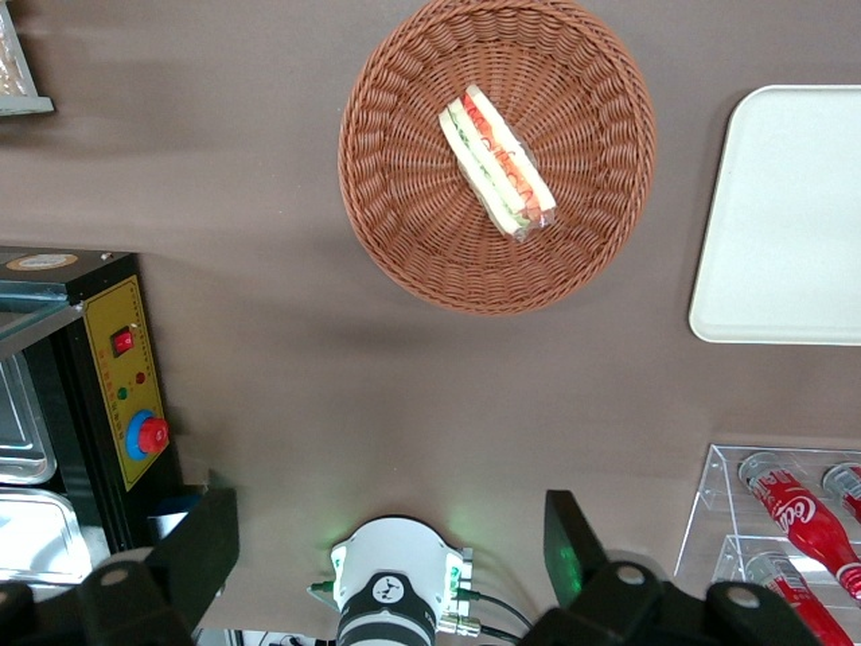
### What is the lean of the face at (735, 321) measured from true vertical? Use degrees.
88

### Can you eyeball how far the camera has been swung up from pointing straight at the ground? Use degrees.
23

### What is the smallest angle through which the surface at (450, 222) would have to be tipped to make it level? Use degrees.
1

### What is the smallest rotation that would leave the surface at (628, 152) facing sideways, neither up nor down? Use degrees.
25

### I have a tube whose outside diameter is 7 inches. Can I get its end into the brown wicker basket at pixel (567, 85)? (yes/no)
yes

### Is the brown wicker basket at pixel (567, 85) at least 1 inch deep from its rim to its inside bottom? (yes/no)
yes

